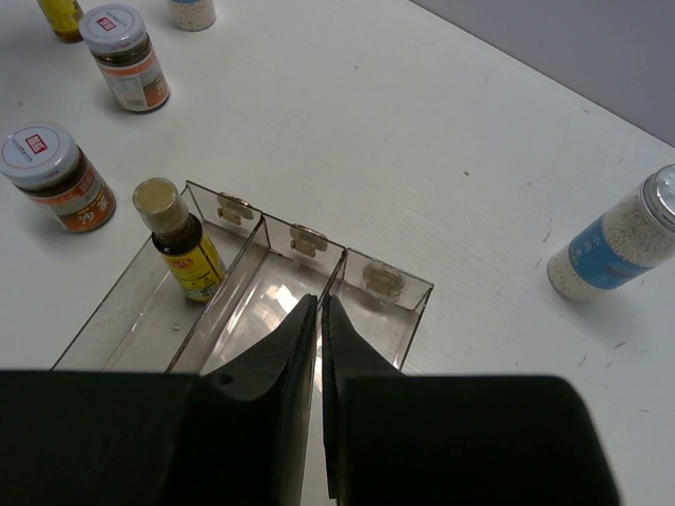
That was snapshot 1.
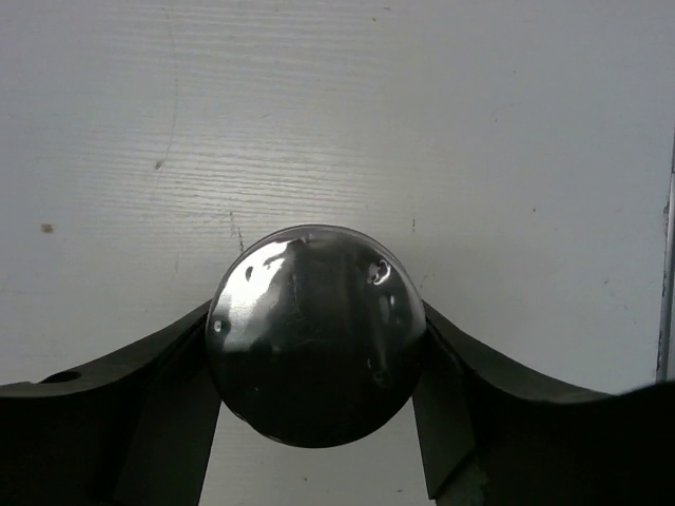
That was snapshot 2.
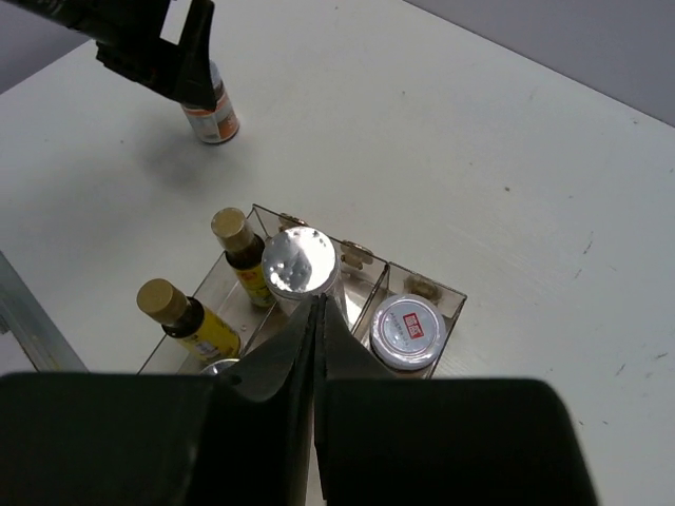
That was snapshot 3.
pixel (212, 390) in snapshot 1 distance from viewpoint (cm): 3
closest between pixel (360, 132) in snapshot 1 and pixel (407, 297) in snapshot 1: pixel (407, 297) in snapshot 1
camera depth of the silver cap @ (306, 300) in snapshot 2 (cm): 10
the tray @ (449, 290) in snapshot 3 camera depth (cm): 38
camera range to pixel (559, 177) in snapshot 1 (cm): 48
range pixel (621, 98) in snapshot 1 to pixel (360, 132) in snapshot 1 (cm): 34
